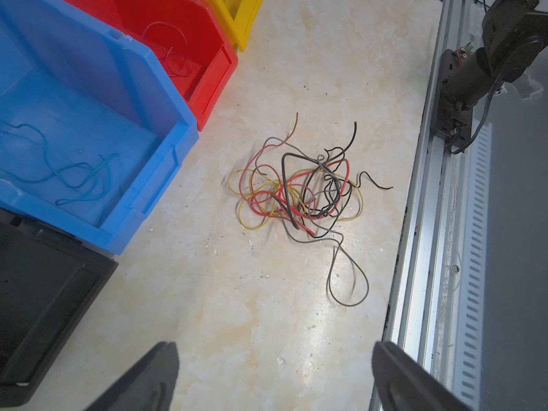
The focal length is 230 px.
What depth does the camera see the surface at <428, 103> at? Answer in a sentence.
In this image, the depth of the surface at <428, 103> is roughly 0.420 metres.

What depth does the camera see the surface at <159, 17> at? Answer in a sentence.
In this image, the depth of the surface at <159, 17> is roughly 0.295 metres.

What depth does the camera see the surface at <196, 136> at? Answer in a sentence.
In this image, the depth of the surface at <196, 136> is roughly 0.265 metres.

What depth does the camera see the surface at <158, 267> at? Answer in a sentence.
In this image, the depth of the surface at <158, 267> is roughly 0.245 metres.

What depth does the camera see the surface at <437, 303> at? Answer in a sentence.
In this image, the depth of the surface at <437, 303> is roughly 0.301 metres.

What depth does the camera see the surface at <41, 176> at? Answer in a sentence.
In this image, the depth of the surface at <41, 176> is roughly 0.246 metres.

